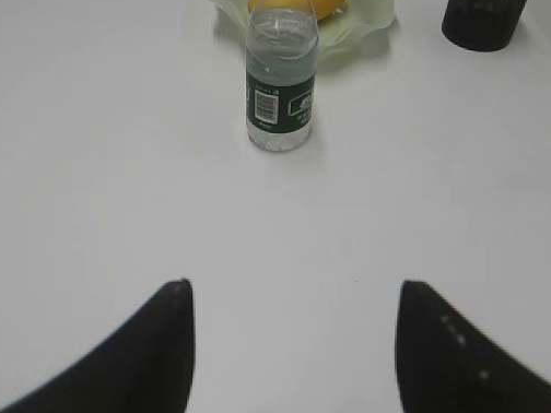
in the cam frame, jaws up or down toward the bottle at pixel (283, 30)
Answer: Up
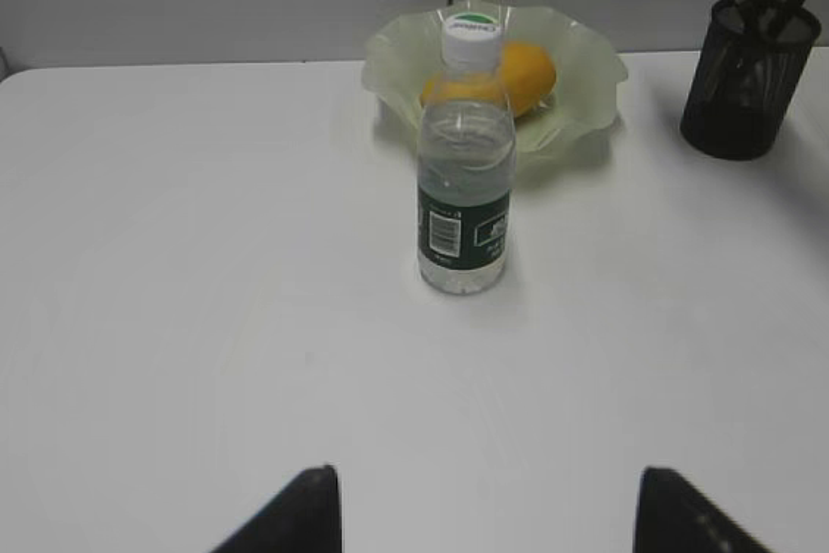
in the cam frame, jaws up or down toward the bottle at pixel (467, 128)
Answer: Up
